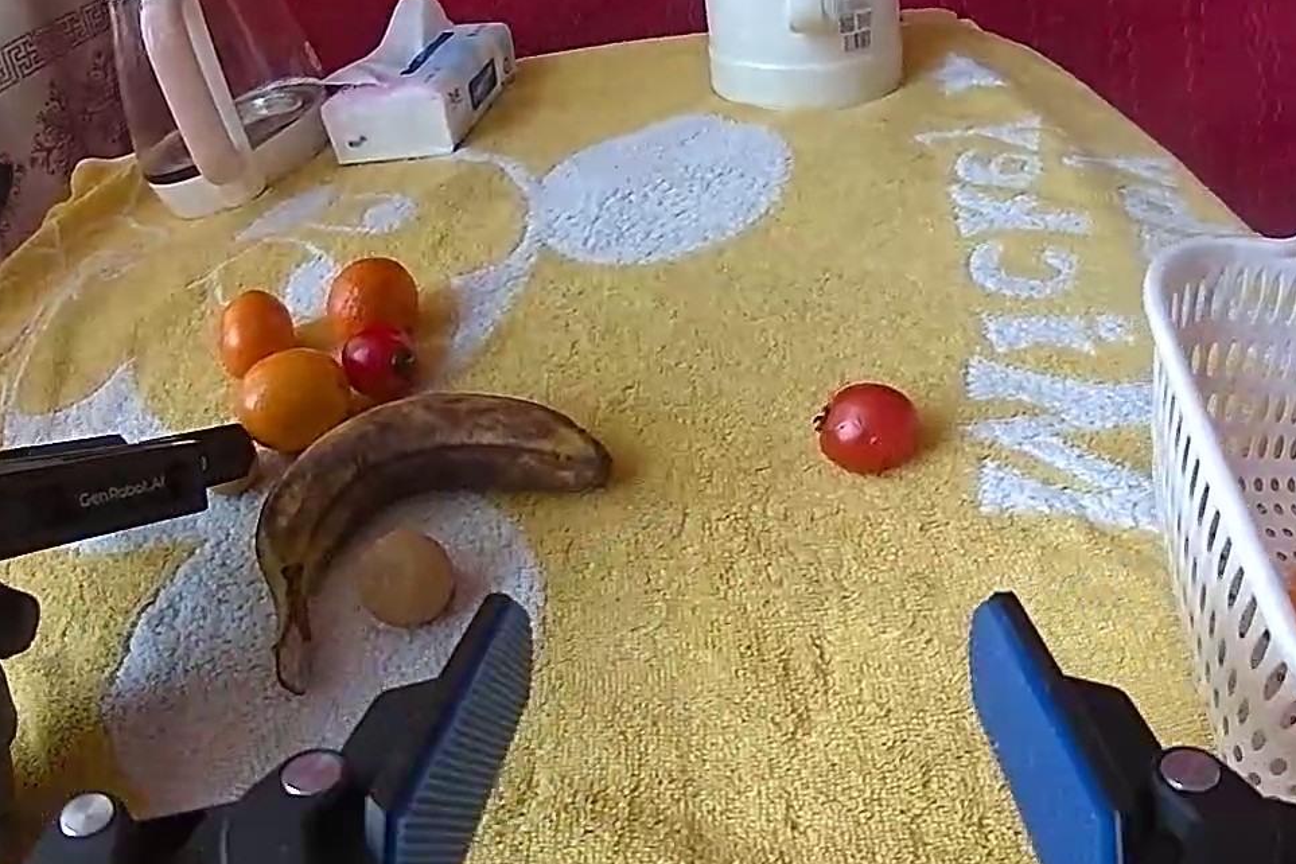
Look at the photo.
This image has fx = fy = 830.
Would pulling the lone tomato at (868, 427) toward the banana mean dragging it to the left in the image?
yes
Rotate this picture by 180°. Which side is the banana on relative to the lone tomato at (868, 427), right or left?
right
